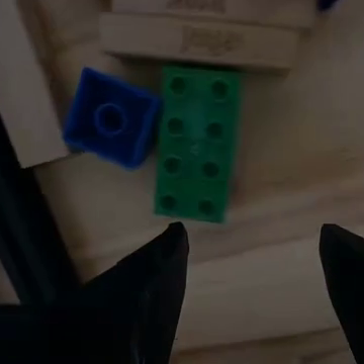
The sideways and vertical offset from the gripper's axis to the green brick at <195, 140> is 0.024 meters left and 0.026 meters up.
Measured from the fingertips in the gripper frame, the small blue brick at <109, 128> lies 0.060 meters left, 0.031 meters up and 0.040 meters forward.
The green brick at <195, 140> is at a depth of 0.135 meters.
